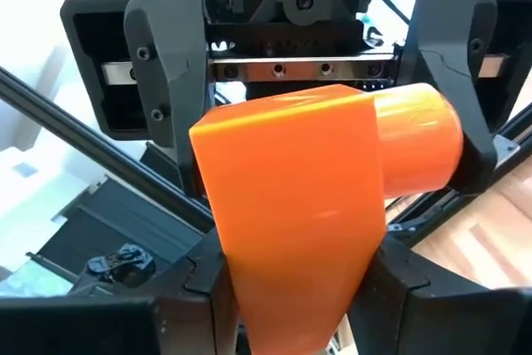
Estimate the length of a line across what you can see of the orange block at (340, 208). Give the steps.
True size ≈ 6.0 cm
Edges: (222, 242), (448, 178)
Apparent size = √((448 - 222)² + (242 - 178)²) = 235 px
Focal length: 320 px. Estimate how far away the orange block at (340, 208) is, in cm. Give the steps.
Distance from the camera = focal length × true size / apparent size = 320 × 6.0 / 235 = 8.2 cm
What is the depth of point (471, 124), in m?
0.092
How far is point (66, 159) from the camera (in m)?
4.064
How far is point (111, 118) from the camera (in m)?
0.148
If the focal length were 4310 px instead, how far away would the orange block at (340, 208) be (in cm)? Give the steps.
Distance from the camera = focal length × true size / apparent size = 4310 × 6.0 / 235 = 110.0 cm
